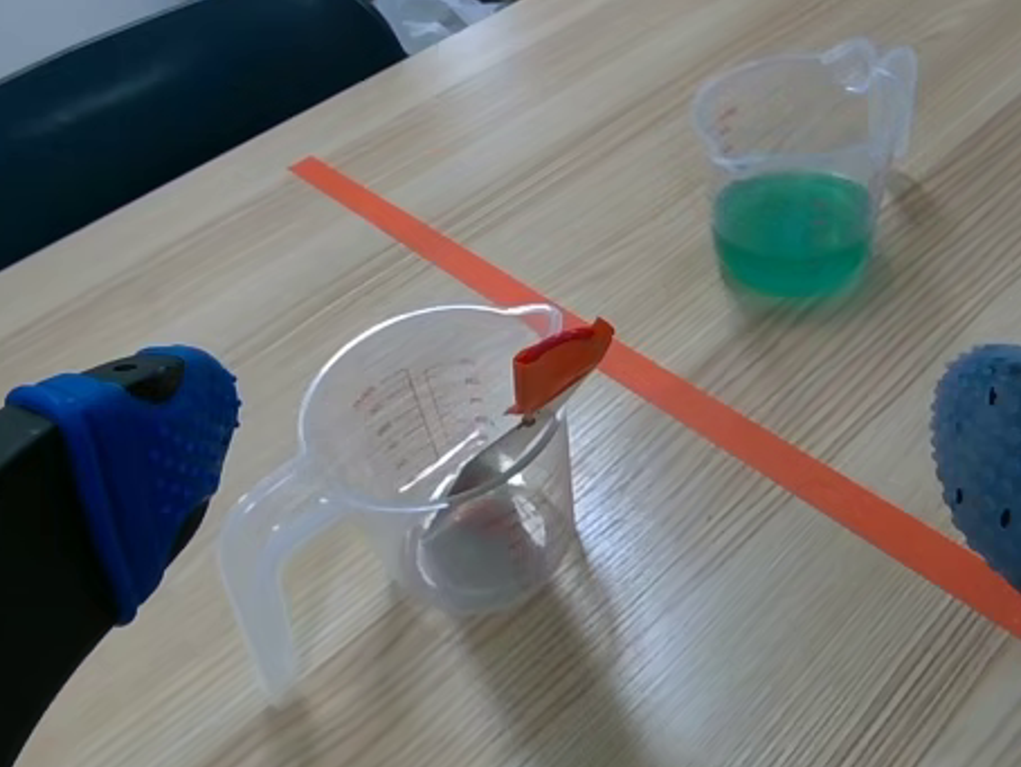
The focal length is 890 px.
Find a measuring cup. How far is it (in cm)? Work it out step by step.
Position in the image: (410, 399)
Edge pixels: (348, 344), (458, 612)
Size in the image = sqrt((458 - 348)^2 + (612 - 344)^2) = 290 px
Actual size ≈ 10.7 cm
Distance from the camera = focal length * actual size / size in the image = 890 * 10.7 / 290 = 32.8 cm
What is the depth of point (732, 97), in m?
0.43
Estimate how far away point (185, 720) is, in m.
0.32
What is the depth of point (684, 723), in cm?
28.9
